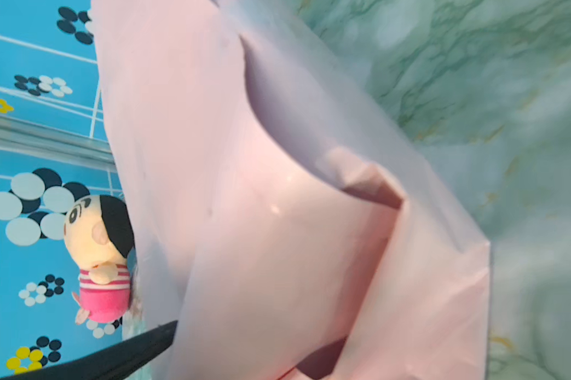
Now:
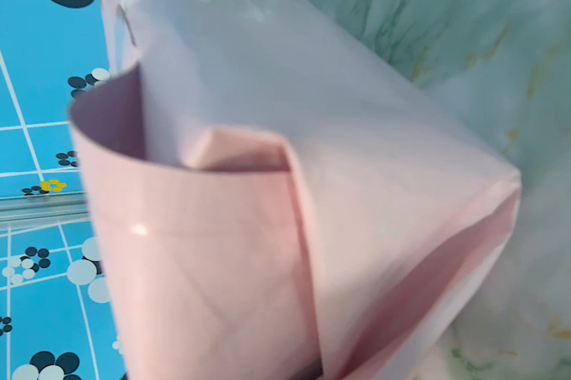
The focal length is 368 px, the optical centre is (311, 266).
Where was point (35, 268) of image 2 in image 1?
out of view
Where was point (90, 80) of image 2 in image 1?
[82, 17]
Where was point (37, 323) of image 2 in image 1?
out of view
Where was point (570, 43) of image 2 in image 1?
[540, 150]
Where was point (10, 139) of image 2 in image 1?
out of view
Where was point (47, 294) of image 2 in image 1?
out of view
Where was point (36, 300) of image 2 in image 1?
out of view
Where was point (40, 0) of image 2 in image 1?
out of view
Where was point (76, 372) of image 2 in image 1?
out of view
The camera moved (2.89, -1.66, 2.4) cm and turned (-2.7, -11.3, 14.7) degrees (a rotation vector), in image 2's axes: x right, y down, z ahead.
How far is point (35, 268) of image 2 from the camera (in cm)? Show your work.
Same point in image 1: out of view, so can't triangulate
Estimated depth ≈ 65.0 cm
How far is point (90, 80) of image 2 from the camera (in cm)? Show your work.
Same point in image 1: (82, 17)
Lens distortion: small, but non-square pixels can throw off triangulation
Estimated depth ≈ 46.4 cm
